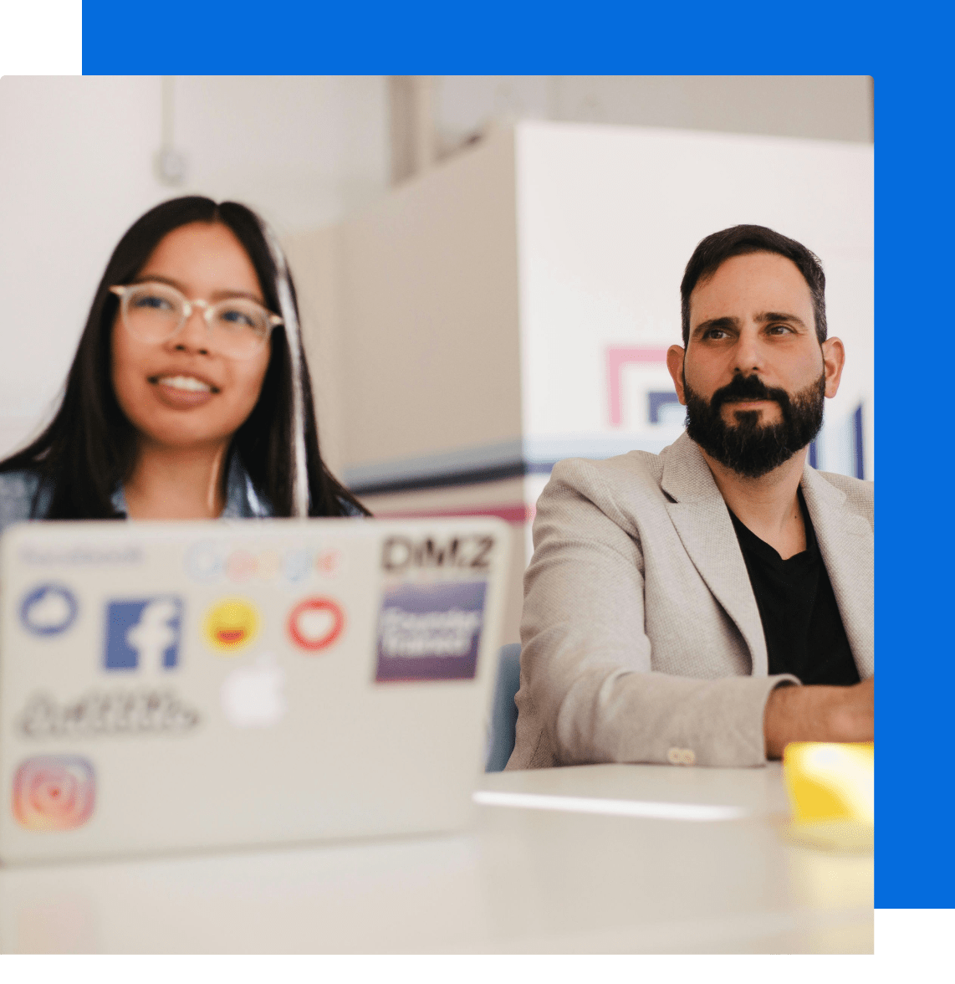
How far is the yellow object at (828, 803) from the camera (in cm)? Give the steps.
Edge pixels: (828, 743), (828, 848)
Actual size ~ 7.8 cm
Size in the image = 848 - 743 = 105 px
Focal length ~ 1070 px
Depth = focal length * actual size / size in the image = 1070 * 7.8 / 105 = 79.5 cm
